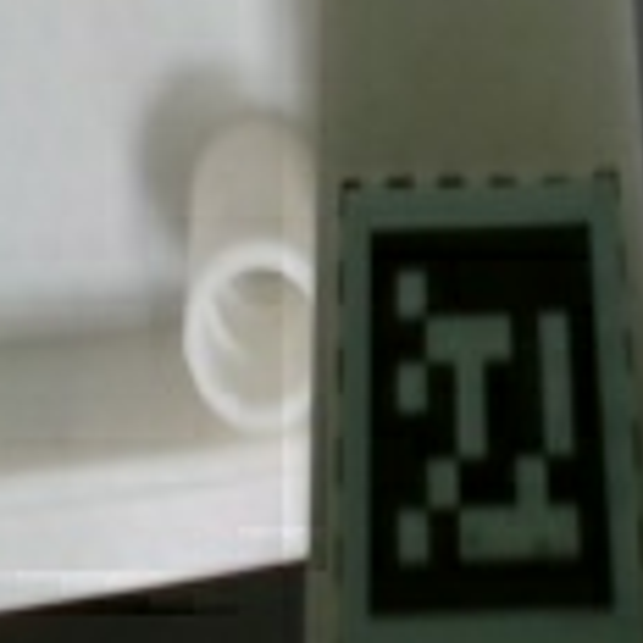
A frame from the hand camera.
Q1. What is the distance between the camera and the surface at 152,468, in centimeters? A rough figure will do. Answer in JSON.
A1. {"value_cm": 21}

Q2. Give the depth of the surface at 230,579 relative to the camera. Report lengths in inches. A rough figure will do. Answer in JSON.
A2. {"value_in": 11}

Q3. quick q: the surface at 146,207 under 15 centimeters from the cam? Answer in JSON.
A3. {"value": false}

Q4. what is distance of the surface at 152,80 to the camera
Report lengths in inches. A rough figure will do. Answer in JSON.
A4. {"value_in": 8}

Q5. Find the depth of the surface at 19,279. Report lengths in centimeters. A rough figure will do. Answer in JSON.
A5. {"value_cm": 22}

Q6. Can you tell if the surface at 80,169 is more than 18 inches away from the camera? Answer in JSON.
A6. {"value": false}

